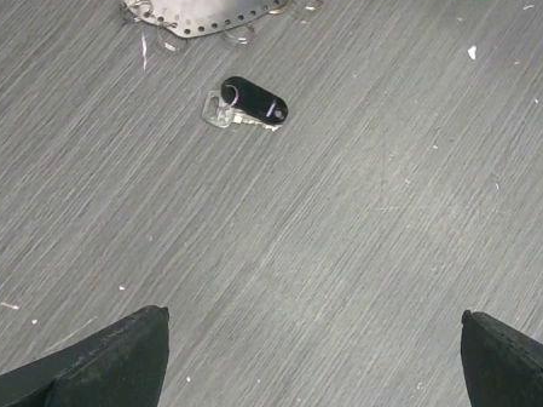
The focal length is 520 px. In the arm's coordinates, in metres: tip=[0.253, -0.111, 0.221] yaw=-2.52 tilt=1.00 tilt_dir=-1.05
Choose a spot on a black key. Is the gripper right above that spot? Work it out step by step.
Black key: at (244, 95)
Where the gripper would land: (267, 318)
Error right in the image ~ -0.019 m
Error up in the image ~ 0.152 m
Image right, in the arm's axes = (cos(yaw), sin(yaw)) = (cos(-2.52), sin(-2.52)) = (-0.813, -0.582)
Image up, in the arm's axes = (-sin(yaw), cos(yaw)) = (0.582, -0.813)
Move = error right * image right + error up * image up = -0.019 * (-0.813, -0.582) + 0.152 * (0.582, -0.813) = (0.104, -0.113) m
Target = tip + move = (0.253, -0.111) + (0.104, -0.113) = (0.357, -0.224) m
Distance to move = sqrt(0.104**2 + (-0.113)**2) = 0.154 m
Lined up (within 0.02 m)? 0.154 >= 0.02, so no
